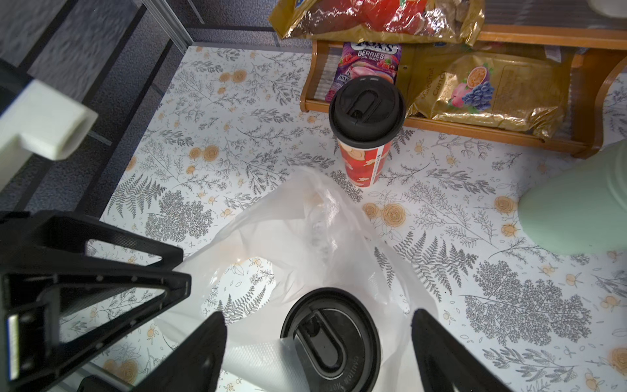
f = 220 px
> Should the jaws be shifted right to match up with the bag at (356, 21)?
yes
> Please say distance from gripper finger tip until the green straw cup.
approximately 359mm
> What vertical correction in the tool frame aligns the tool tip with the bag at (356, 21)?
150mm up
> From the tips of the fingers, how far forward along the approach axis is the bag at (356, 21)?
approximately 276mm
